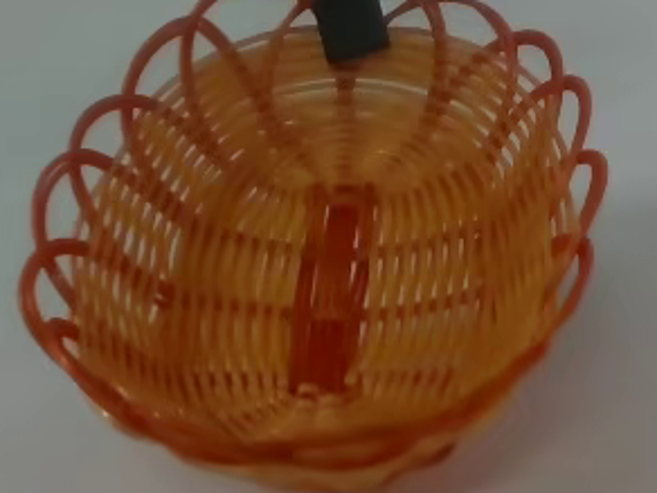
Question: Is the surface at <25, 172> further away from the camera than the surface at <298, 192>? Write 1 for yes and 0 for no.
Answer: 1

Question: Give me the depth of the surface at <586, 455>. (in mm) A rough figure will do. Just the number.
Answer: 320

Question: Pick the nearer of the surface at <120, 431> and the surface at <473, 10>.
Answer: surface at <120, 431>

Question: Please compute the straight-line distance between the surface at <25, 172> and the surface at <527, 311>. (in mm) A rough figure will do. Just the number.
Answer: 225

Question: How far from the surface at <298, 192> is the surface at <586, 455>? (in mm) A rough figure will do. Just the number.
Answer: 102

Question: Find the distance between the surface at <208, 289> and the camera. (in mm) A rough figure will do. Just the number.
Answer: 346

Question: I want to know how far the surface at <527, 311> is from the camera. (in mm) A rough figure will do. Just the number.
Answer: 334

